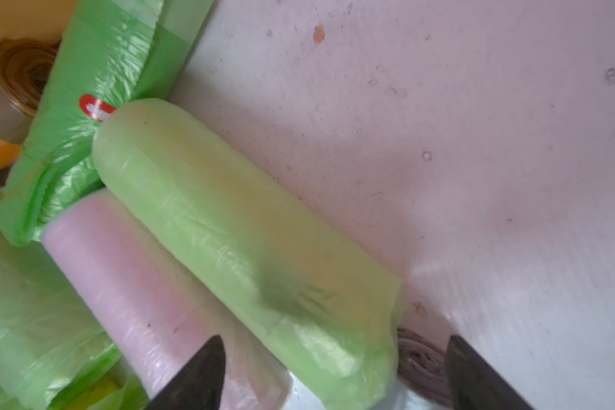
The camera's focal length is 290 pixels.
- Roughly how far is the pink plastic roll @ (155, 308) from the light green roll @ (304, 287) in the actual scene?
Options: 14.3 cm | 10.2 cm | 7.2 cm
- 7.2 cm
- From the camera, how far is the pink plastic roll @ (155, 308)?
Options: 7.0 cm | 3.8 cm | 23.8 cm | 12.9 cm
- 12.9 cm
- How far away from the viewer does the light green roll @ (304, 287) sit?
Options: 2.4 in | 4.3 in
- 4.3 in
